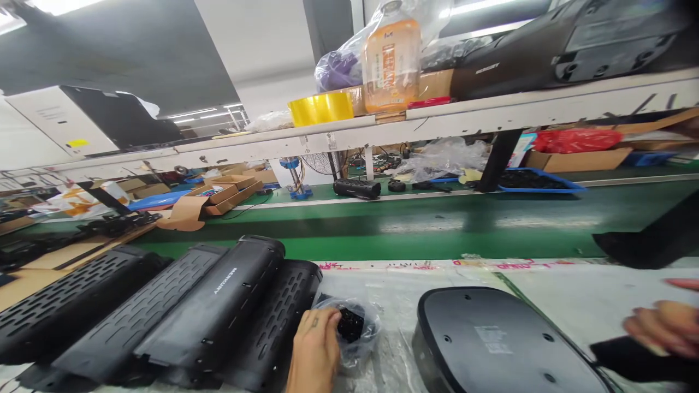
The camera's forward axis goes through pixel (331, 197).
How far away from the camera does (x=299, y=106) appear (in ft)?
0.897

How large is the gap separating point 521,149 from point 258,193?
149.1 centimetres

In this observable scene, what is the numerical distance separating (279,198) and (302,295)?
0.792 m

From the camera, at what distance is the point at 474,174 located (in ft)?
2.654

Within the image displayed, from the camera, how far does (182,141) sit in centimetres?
32.2

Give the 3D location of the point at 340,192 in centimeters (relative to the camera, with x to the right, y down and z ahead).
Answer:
(4.9, -3.8, 89.8)

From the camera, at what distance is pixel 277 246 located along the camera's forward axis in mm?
373

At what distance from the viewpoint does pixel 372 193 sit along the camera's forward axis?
2.598 ft

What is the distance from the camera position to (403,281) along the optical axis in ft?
1.322

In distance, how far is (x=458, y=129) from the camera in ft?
0.821

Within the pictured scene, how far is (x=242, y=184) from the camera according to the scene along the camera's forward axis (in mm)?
1116

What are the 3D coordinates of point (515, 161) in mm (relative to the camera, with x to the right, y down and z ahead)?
(991, -261, 923)

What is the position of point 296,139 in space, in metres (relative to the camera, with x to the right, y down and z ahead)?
(-0.058, -0.128, 0.286)

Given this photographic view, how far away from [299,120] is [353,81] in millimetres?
244

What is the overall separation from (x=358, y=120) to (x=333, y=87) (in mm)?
216

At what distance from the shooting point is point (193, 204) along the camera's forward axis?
898mm

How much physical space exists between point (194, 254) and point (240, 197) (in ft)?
2.454

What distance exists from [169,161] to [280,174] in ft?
6.136
